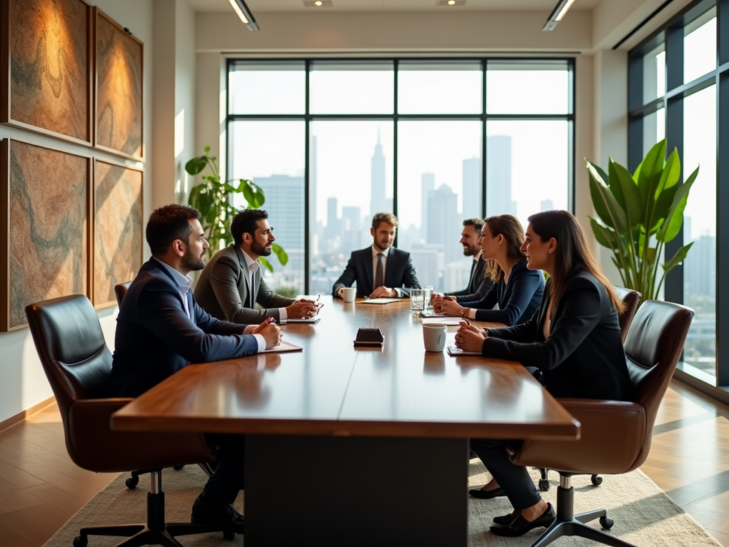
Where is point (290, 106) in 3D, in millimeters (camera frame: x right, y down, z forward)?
(-822, -1855, 7426)

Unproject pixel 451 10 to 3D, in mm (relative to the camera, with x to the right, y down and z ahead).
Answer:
(907, -2738, 6972)

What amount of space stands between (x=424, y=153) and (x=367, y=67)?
1140mm

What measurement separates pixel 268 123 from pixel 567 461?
5.98 metres

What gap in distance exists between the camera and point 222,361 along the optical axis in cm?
231

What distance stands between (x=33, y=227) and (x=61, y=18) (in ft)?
4.85

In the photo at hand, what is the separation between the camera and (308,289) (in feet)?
24.9

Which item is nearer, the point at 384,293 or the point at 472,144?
the point at 384,293

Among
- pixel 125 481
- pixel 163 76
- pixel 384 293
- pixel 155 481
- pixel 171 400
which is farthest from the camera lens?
pixel 163 76

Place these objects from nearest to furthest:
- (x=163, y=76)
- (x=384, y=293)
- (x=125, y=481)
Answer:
(x=125, y=481) < (x=384, y=293) < (x=163, y=76)

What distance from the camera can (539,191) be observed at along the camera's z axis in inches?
294

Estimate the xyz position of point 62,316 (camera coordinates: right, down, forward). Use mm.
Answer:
(-1054, 151, 2339)

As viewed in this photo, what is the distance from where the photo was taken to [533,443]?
221 cm

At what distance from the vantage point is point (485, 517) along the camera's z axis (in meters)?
2.90

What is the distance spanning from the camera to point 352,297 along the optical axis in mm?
4410

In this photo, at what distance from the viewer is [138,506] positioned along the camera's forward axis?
2962mm

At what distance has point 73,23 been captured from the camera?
15.7ft

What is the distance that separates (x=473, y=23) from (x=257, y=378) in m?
5.92

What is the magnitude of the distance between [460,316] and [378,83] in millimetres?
4343

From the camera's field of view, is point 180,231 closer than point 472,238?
Yes

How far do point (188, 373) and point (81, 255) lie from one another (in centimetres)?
329

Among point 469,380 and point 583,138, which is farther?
point 583,138

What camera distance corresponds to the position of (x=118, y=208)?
566cm
